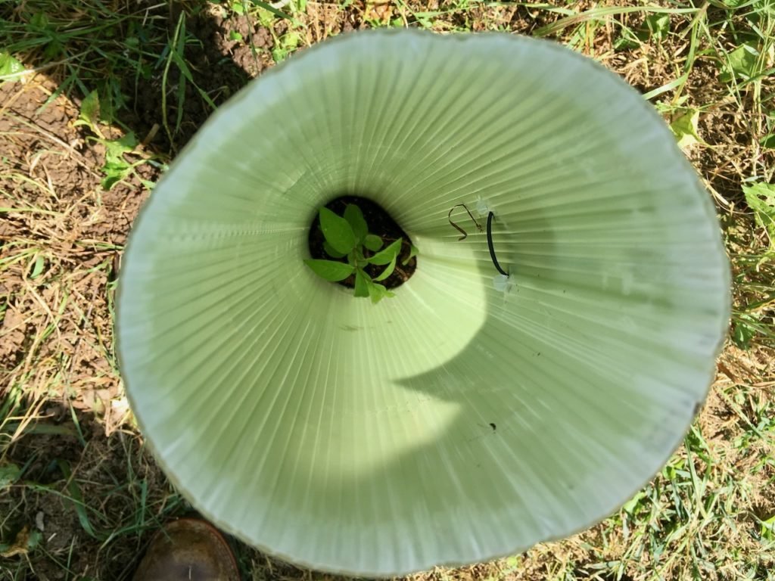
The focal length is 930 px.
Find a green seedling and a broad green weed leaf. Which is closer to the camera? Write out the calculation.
Green seedling: at (355, 253), depth ≈ 78.1 cm
Broad green weed leaf: at (117, 160), depth ≈ 90.7 cm
Comparison: 78.1 < 90.7
Answer: green seedling
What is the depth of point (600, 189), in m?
0.62
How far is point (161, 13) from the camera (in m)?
0.90
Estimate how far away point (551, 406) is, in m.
0.64
